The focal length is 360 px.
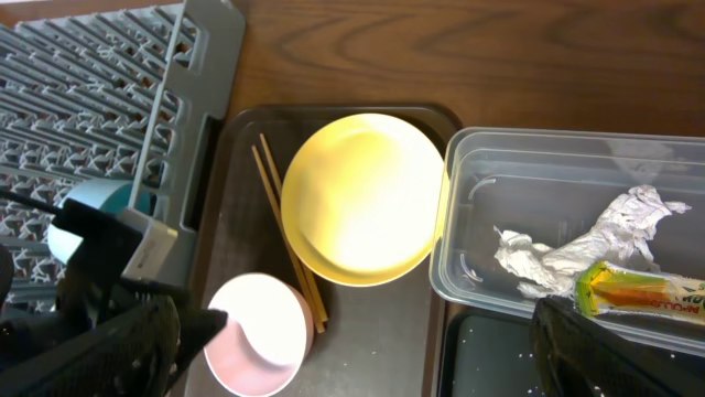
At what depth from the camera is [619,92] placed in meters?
0.340

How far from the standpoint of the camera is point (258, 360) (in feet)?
1.292

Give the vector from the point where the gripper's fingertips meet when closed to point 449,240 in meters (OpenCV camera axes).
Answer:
(0.076, -0.002, 0.175)

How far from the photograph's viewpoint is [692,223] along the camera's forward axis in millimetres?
293

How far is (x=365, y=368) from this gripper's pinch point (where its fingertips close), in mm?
298

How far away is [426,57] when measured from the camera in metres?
0.409

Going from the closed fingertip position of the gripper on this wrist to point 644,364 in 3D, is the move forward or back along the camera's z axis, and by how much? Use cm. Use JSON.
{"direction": "back", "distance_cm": 3.4}

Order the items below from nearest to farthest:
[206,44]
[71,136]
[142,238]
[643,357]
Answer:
[643,357], [142,238], [206,44], [71,136]

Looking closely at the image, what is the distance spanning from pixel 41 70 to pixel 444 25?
25.07 inches

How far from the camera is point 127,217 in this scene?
24.1 cm

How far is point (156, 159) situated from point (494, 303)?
1.228 ft

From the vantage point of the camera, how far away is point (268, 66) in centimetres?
48.0

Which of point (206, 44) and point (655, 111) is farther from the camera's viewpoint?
point (206, 44)

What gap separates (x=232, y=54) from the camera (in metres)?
0.489

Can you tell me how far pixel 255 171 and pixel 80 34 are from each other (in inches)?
14.00

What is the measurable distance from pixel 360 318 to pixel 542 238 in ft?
0.633

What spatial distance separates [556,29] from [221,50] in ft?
1.306

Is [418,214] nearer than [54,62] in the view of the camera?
Yes

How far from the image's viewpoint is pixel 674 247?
293 millimetres

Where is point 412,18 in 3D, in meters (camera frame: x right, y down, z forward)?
(0.076, -0.214, 0.426)

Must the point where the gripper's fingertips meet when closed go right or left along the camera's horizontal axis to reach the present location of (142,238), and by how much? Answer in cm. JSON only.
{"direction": "left", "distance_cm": 13.5}

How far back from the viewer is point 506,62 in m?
0.380

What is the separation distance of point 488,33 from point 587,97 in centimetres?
12.4

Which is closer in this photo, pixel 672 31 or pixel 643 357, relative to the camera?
pixel 643 357

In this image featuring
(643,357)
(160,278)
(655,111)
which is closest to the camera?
(643,357)

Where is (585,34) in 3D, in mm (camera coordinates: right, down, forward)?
(241, -165, 361)

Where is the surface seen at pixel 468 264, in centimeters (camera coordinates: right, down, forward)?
(11.6, 6.5, 34.7)
